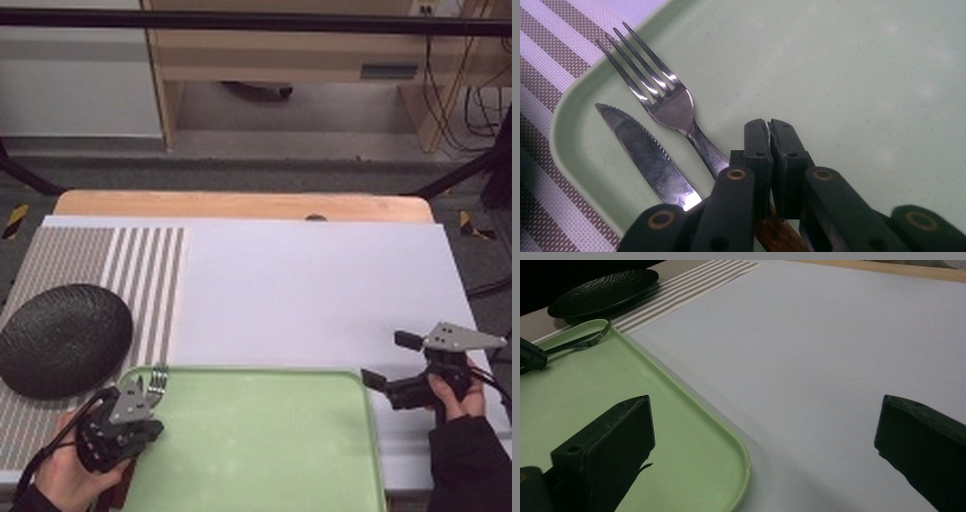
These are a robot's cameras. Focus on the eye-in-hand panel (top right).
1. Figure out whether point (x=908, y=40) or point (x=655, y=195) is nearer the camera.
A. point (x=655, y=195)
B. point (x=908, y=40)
A. point (x=655, y=195)
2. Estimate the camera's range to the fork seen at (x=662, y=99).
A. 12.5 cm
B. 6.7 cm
A. 12.5 cm
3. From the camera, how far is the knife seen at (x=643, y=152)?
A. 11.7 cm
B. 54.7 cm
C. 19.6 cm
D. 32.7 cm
A. 11.7 cm
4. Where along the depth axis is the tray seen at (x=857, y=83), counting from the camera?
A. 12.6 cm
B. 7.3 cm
A. 12.6 cm
